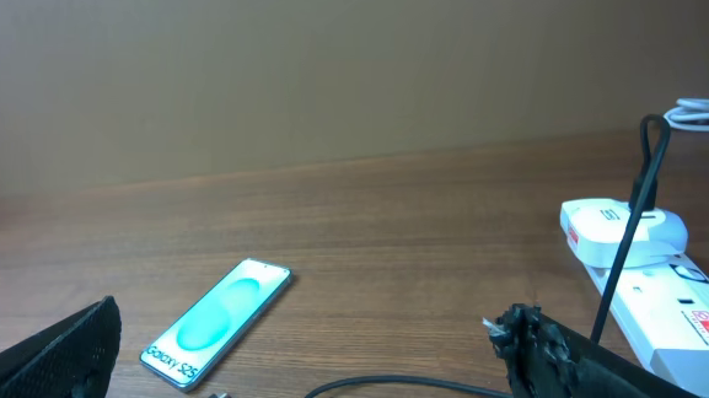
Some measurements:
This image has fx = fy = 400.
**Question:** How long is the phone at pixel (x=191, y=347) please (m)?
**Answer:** 0.141 m

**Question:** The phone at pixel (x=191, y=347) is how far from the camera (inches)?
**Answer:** 13.2 in

